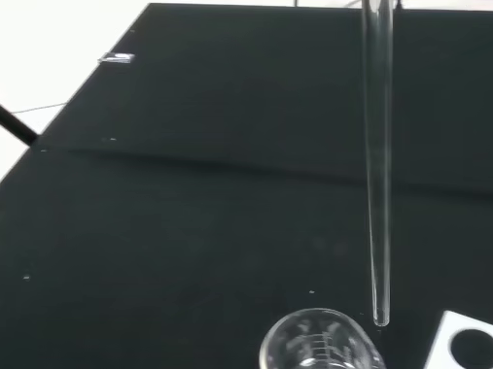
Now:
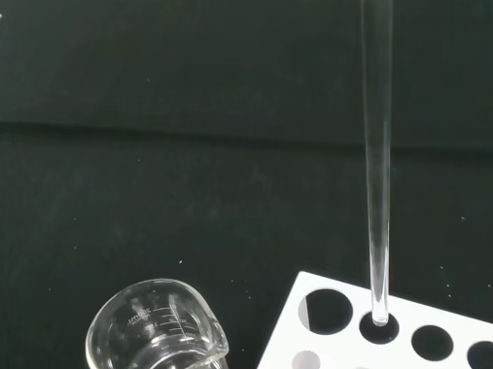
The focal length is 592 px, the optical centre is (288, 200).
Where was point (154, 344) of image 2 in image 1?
[304, 365]
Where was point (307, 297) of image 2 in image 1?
[456, 335]
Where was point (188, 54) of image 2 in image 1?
[307, 98]
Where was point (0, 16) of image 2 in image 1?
[133, 55]
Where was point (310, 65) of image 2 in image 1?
[424, 112]
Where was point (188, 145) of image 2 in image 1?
[312, 182]
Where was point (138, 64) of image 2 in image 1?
[262, 105]
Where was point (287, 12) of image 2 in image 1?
[399, 60]
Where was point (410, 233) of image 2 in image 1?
out of view
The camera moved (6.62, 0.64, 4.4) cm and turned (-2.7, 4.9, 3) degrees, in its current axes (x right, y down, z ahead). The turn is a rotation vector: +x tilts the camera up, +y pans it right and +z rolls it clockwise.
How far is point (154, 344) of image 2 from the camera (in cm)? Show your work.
Same point in image 1: (304, 365)
Lens distortion: small
With the camera's turn undone = (304, 365) rotated by (2.7, -4.9, -3) degrees = (261, 336)
Parallax in x = 261 - 154 = 107 px
Pixels from centre = 261 - 288 = -27 px
Depth = (focal length * move right - pixels from centre * move ahead) / parallax = (592 * 6.62 - (-27) * 4.4) / 107 = (3919.04 - (-118.8)) / 107 = 4037.84 / 107 = 37.7 cm
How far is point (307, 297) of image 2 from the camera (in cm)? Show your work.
Same point in image 1: (456, 335)
Lens distortion: small
With the camera's turn undone = (456, 335) rotated by (2.7, -4.9, -3) degrees = (407, 296)
Parallax in x = 407 - 307 = 100 px
Pixels from centre = 407 - 288 = 119 px
Depth = (focal length * move right - pixels from centre * move ahead) / parallax = (592 * 6.62 - 119 * 4.4) / 100 = (3919.04 - 523.6) / 100 = 3395.44 / 100 = 34.0 cm
